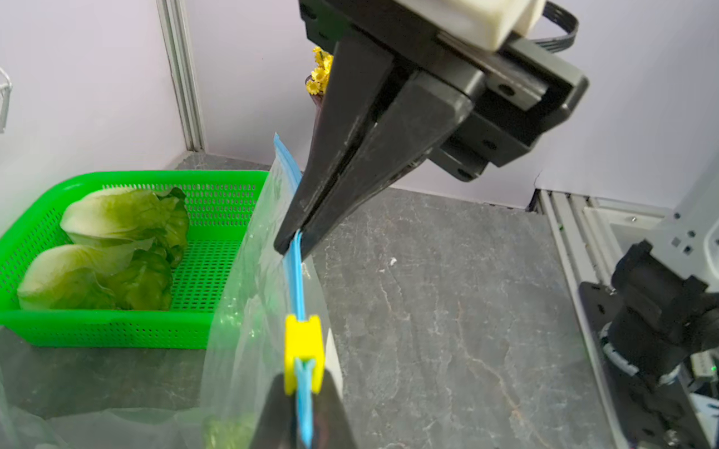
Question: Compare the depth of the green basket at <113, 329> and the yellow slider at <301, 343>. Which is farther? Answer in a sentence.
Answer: The more distant is the green basket.

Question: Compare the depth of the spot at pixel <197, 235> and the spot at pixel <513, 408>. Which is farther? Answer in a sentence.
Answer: The more distant is the spot at pixel <197, 235>.

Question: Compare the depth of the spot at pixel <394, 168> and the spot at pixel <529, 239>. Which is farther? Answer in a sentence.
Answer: The more distant is the spot at pixel <529, 239>.

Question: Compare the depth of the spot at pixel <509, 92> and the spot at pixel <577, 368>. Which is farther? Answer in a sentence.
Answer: The more distant is the spot at pixel <577, 368>.

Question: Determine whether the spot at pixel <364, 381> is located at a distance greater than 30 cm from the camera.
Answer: Yes.

